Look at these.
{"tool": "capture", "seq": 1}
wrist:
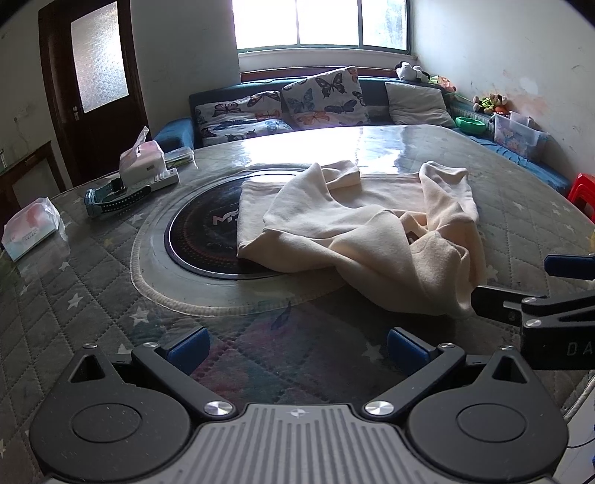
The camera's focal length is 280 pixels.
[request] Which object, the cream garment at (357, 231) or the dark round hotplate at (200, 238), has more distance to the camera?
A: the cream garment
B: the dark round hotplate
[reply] B
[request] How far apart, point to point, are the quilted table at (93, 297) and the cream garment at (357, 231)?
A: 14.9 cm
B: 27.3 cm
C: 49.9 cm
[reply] B
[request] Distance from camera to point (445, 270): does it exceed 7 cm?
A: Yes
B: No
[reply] A
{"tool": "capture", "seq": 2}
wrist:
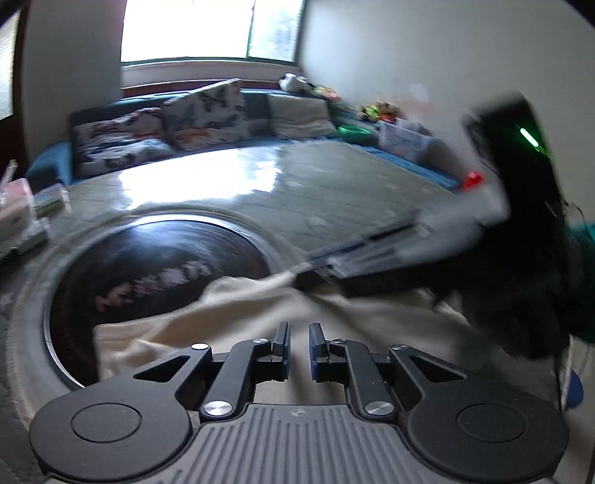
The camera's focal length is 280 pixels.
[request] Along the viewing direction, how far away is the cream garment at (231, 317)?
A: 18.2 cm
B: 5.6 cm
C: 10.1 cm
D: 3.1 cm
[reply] A
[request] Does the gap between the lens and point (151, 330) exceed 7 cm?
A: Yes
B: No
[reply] A
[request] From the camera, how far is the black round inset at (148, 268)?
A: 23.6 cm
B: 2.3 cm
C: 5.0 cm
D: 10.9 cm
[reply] A
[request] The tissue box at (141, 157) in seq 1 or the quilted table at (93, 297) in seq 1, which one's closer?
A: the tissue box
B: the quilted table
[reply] B
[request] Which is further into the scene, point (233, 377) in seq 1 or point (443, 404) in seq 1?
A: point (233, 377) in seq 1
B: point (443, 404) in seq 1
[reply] A
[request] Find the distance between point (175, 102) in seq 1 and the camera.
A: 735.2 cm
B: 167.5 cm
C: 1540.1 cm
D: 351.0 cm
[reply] B
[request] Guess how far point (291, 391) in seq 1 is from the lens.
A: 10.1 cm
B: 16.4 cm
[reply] B
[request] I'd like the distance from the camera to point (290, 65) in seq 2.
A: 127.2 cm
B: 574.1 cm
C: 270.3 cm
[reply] C
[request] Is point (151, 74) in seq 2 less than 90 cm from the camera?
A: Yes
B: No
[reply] B
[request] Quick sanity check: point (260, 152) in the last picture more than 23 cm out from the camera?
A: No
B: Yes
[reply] B
